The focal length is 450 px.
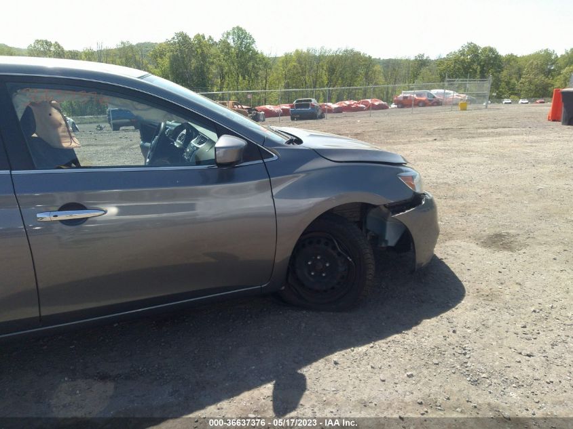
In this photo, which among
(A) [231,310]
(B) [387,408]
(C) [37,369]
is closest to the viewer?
(B) [387,408]

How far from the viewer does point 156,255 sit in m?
2.76

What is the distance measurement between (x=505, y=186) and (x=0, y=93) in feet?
22.3

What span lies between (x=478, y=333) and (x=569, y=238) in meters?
2.48

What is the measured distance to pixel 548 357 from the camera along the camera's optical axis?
9.40ft

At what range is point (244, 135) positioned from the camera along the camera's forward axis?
3.07 m

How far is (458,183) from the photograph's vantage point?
294 inches

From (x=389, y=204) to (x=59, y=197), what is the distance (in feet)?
7.44

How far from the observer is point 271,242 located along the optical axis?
3035 mm

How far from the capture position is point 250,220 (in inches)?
116

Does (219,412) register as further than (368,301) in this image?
No

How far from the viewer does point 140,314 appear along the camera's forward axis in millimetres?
2868

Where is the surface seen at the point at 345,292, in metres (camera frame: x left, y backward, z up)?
(-0.44, -3.42, -0.59)

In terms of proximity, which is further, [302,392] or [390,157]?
[390,157]

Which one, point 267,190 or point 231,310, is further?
point 231,310

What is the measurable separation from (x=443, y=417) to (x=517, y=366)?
73 cm

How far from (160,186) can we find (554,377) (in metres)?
2.61

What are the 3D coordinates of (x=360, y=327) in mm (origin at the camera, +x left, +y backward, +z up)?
(-532, -3260, -814)

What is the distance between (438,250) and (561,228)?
166 centimetres

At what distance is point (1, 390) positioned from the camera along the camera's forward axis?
2.71 metres

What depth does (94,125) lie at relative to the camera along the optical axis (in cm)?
285

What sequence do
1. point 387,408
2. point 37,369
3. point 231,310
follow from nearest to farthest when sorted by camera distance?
point 387,408 < point 37,369 < point 231,310

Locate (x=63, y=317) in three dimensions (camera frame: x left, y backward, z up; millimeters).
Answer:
(1320, -2669, -611)
